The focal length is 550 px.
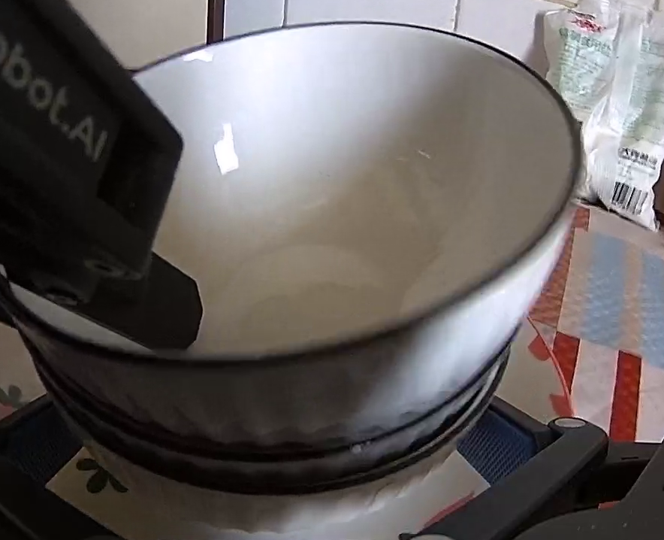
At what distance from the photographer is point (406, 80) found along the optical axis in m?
0.132

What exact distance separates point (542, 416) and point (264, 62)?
13.0 centimetres

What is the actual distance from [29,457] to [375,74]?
0.388 feet

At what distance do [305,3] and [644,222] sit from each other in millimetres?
325

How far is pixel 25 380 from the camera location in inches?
6.55

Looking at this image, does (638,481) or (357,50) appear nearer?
(638,481)

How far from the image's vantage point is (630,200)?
1.151 feet

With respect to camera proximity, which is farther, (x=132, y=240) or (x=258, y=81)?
(x=258, y=81)

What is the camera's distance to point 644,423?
21.4 centimetres

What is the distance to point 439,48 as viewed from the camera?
0.124m

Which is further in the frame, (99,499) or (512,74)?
(99,499)

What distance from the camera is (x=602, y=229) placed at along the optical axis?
34.8 cm

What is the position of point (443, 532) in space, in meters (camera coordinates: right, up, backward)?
(0.014, -0.032, -0.063)

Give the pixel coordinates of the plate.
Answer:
(175,526)

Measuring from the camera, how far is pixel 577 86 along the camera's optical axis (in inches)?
13.80

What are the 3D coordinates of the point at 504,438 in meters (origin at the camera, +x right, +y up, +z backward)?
(0.035, -0.033, -0.104)

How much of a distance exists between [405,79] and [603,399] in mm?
174

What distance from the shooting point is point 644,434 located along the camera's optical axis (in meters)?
0.209
